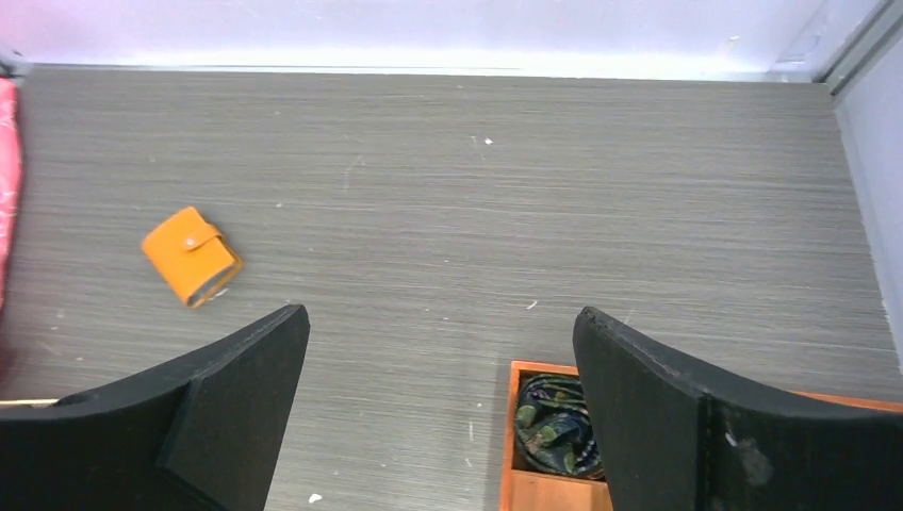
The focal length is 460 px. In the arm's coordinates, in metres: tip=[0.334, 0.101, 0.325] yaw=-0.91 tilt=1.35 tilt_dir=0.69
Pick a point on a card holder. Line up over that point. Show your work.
Card holder: at (196, 261)
Spot straight below the gripper: (480, 432)
Offset right in the picture ≈ -0.299 m
Offset up in the picture ≈ 0.173 m
Picture right, in the arm's axes = (cos(yaw), sin(yaw)) = (cos(-0.91), sin(-0.91)) = (0.614, -0.790)
Picture up, in the arm's axes = (-sin(yaw), cos(yaw)) = (0.790, 0.614)
Move = offset right × picture right + offset up × picture up = -0.299 × (0.614, -0.790) + 0.173 × (0.790, 0.614) = (-0.047, 0.342) m
Target = tip + move = (0.334, 0.101) + (-0.047, 0.342) = (0.287, 0.443) m
Distance to move = √((-0.047)² + 0.342²) = 0.345 m
Lined up already (within 0.02 m)? 0.345 ≥ 0.02, so no
